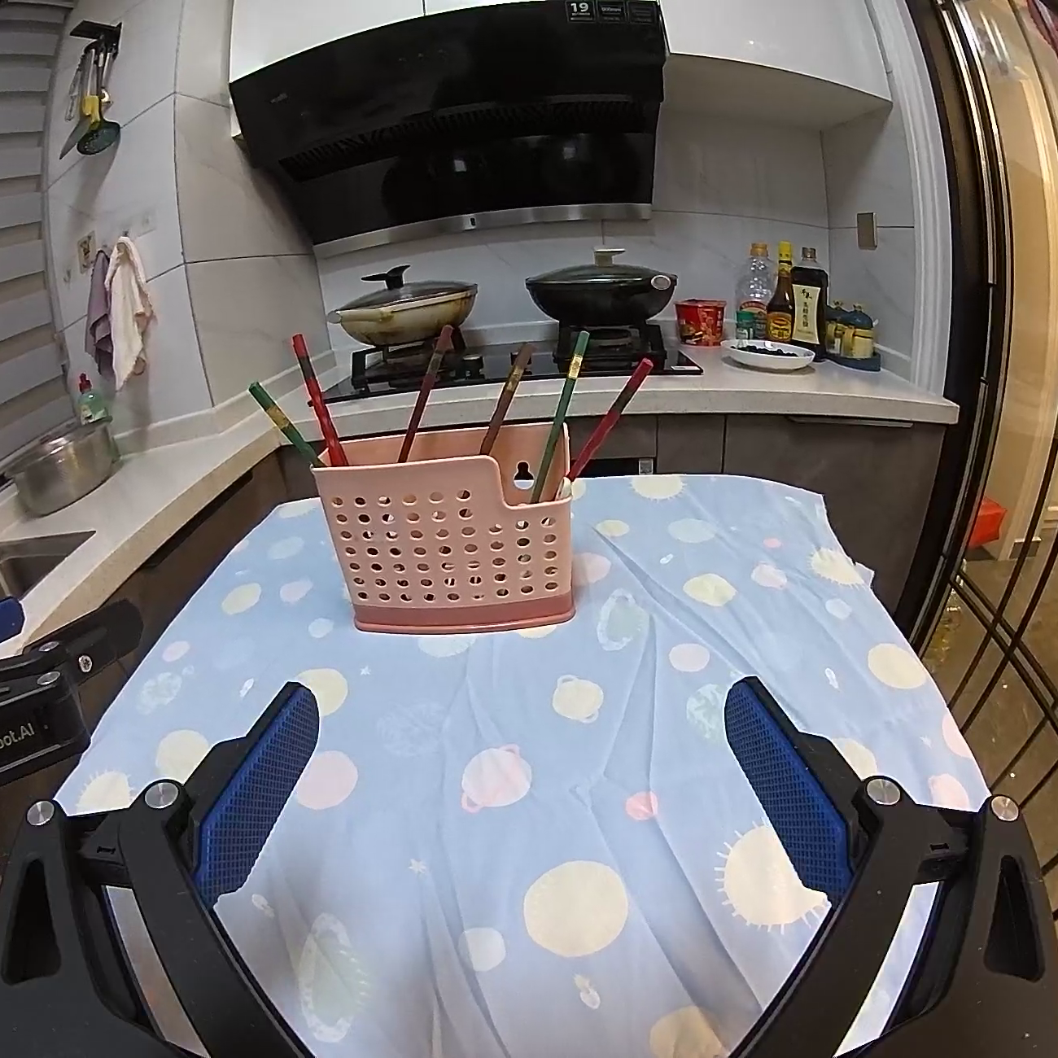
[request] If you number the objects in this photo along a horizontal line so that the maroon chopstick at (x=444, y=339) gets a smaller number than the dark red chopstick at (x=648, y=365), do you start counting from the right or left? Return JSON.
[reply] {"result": "left"}
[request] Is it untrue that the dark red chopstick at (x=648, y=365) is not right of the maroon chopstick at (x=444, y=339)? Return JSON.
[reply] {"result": "yes"}
